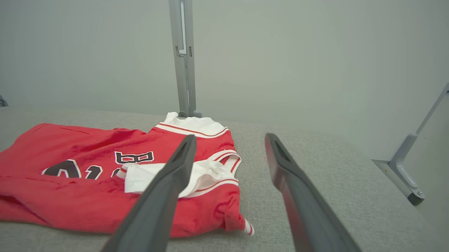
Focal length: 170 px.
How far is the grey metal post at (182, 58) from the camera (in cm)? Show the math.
Real size ≈ 7.6 cm
Endpoints: (174, 59), (194, 58)
Apparent size = √((194 - 174)² + (59 - 58)²) = 20 px
Distance = focal length × real size / apparent size = 170 × 7.6 / 20 = 64.6 cm
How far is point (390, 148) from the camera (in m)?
0.76
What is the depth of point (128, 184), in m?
0.20
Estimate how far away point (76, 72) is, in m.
0.73
